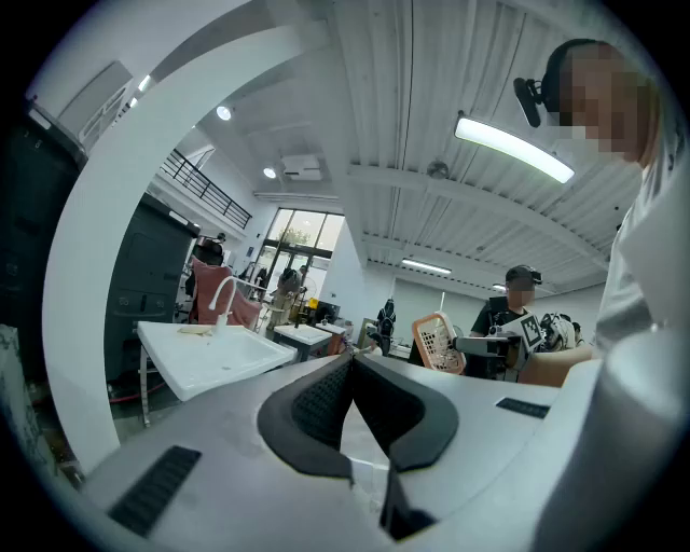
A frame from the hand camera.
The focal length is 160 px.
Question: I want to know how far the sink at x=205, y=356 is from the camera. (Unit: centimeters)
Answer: 63.6 cm

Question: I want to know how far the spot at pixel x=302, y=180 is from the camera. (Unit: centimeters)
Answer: 605.4 cm

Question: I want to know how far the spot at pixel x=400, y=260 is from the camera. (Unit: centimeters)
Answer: 462.6 cm

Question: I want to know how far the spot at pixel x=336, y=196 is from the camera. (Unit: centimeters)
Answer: 568.7 cm

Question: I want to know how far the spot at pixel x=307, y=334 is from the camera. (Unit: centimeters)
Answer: 158.6 cm

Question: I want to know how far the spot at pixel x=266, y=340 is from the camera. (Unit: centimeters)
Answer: 97.5 cm

